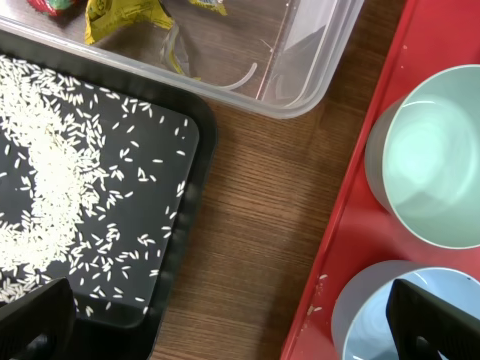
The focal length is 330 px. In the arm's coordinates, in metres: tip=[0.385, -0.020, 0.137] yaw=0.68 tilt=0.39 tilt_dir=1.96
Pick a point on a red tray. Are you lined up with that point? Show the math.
Red tray: at (454, 33)
Where the gripper would land: (209, 209)
Offset right in the picture ≈ 0.185 m
Offset up in the picture ≈ 0.136 m
Picture right, in the arm's axes = (cos(yaw), sin(yaw)) = (cos(0.68), sin(0.68)) = (0.778, 0.629)
Picture up, in the arm's axes = (-sin(yaw), cos(yaw)) = (-0.629, 0.778)
Move = offset right * picture right + offset up * picture up = 0.185 * (0.778, 0.629) + 0.136 * (-0.629, 0.778) = (0.058, 0.222) m
New position = tip + move = (0.385, -0.020) + (0.058, 0.222) = (0.443, 0.202) m
Distance to move = sqrt(0.058^2 + 0.222^2) = 0.229 m
Lined up (within 0.02 m)? 0.229 >= 0.02, so no
